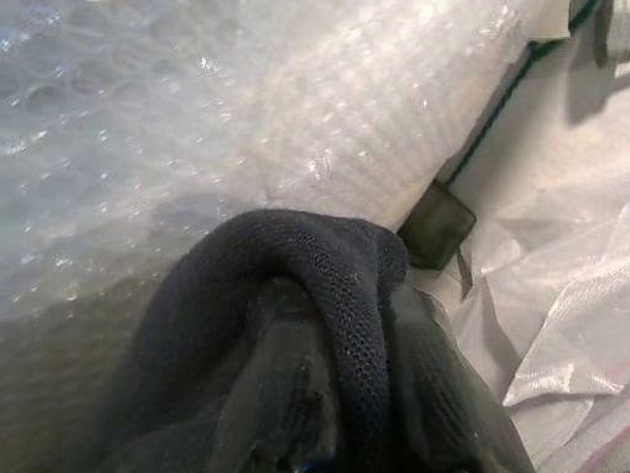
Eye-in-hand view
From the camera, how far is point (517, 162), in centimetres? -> Approximately 42.0 centimetres.
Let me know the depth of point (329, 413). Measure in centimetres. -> Depth: 6.0 centimetres.
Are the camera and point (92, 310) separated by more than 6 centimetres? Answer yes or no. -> yes
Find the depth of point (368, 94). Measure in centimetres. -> Looks like 15.8 centimetres.
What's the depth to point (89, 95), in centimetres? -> Roughly 9.6 centimetres from the viewpoint.
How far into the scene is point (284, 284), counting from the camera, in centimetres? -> Around 9.0 centimetres.
